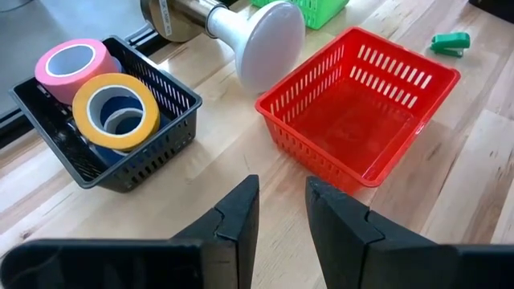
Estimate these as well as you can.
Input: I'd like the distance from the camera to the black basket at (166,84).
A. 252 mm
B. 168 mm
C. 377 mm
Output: A
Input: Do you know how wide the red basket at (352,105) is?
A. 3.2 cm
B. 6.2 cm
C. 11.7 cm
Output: C
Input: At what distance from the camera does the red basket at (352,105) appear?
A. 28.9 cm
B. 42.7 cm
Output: A
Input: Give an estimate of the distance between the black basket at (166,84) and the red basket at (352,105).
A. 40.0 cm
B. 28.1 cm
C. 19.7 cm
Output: C
